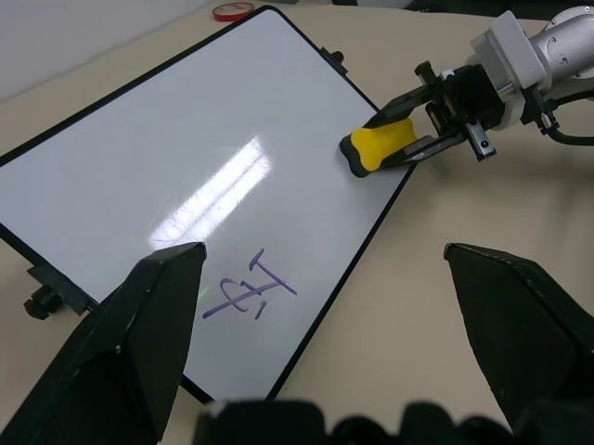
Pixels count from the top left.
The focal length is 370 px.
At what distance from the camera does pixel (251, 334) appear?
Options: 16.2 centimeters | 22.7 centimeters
22.7 centimeters
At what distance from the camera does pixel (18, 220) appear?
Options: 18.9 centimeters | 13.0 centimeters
18.9 centimeters
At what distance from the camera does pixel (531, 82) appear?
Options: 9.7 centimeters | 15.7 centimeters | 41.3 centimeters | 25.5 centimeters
25.5 centimeters
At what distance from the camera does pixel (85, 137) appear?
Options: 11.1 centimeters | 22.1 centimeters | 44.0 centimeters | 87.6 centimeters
22.1 centimeters
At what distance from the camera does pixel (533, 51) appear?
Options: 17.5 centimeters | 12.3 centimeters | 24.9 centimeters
24.9 centimeters
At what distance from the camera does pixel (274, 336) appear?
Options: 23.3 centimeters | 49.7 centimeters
23.3 centimeters
